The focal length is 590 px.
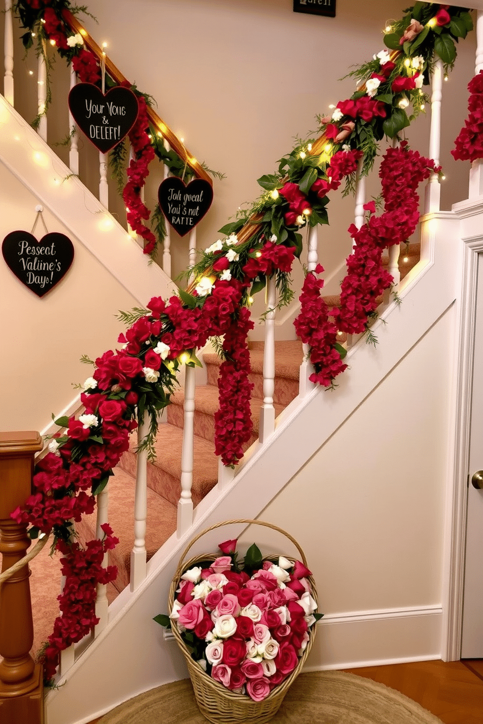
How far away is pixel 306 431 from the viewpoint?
7.47 feet

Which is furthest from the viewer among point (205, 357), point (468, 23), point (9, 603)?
point (205, 357)

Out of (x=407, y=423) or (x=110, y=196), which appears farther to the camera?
(x=110, y=196)

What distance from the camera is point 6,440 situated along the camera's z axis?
180 centimetres

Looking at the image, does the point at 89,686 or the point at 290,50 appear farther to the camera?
the point at 290,50

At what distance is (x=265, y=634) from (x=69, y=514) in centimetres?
73

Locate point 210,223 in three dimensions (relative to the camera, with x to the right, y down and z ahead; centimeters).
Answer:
(-22, -96, 407)

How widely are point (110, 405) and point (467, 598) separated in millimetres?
1719

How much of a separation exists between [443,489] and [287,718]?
108 cm

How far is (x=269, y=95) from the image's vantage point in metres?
4.20

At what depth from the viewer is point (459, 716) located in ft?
6.83

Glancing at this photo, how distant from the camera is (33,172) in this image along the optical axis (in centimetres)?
327

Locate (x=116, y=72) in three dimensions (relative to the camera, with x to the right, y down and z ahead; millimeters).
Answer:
(-722, -1674, 3404)

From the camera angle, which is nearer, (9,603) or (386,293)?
(9,603)

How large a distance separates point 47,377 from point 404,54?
247 cm

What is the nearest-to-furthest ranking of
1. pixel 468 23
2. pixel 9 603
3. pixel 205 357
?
pixel 9 603 → pixel 468 23 → pixel 205 357

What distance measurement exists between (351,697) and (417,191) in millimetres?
3452

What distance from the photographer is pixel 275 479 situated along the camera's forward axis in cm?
226

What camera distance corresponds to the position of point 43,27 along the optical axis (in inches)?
129

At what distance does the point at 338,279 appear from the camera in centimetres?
435

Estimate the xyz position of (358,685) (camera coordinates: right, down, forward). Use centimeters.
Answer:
(45, 124, 225)

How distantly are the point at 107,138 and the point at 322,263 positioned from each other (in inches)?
68.5

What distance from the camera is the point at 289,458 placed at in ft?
7.43
